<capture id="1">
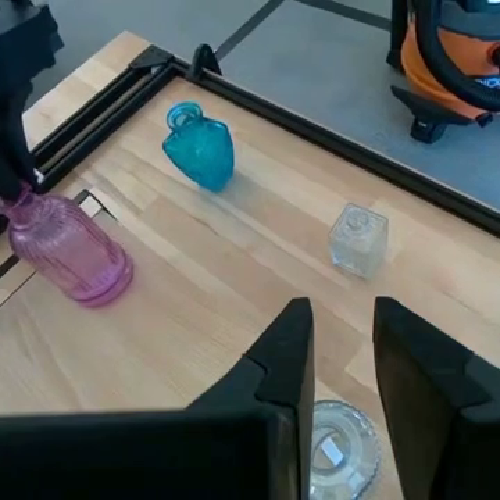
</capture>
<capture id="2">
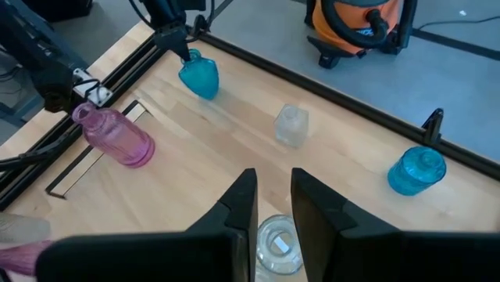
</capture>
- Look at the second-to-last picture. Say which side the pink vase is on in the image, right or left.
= left
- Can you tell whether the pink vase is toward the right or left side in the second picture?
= left
